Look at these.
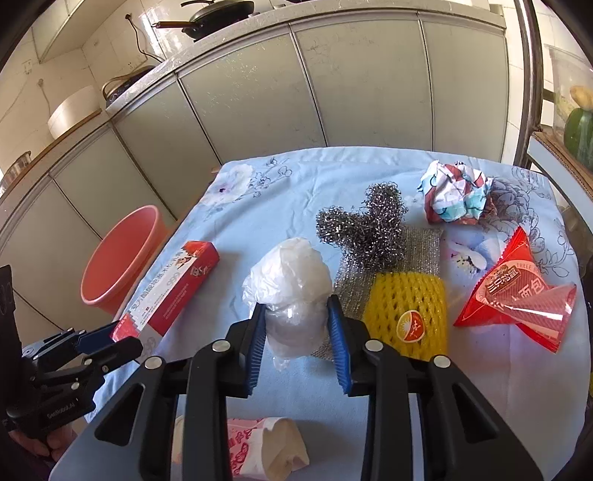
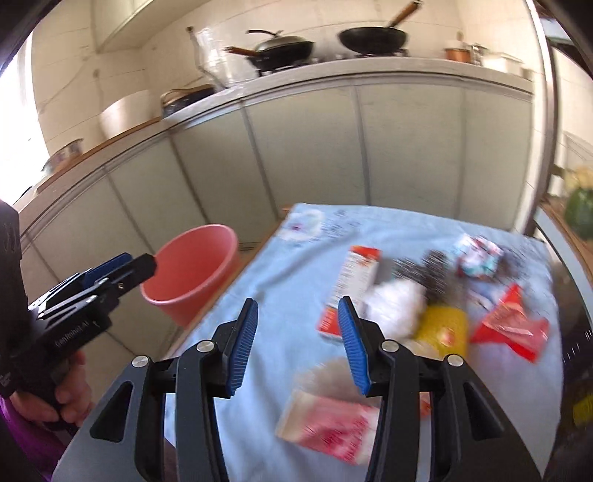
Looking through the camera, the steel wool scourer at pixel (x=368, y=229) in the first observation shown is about 0.151 meters away.
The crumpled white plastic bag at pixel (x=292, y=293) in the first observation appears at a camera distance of 0.106 meters.
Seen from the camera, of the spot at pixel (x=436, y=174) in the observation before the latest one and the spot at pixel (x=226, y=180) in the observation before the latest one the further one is the spot at pixel (x=226, y=180) in the observation before the latest one.
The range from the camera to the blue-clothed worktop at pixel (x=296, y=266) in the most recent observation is 0.337 meters.
